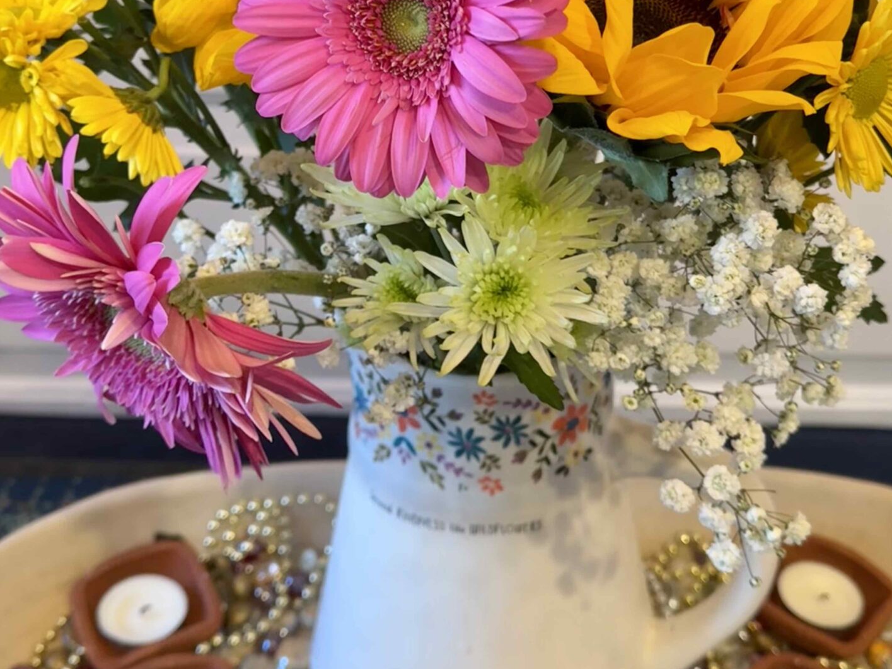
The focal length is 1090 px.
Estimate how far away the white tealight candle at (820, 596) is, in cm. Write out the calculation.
Edges: (778, 595), (864, 595)
Real size: about 5.5 cm
Size in the image = 864 - 778 = 86 px
Distance from the camera = focal length * real size / size in the image = 1090 * 5.5 / 86 = 69.7 cm
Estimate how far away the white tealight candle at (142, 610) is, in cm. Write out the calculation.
Edges: (95, 610), (189, 610)
Real size: about 6.0 cm
Size in the image = 189 - 95 = 94 px
Distance from the camera = focal length * real size / size in the image = 1090 * 6.0 / 94 = 69.6 cm
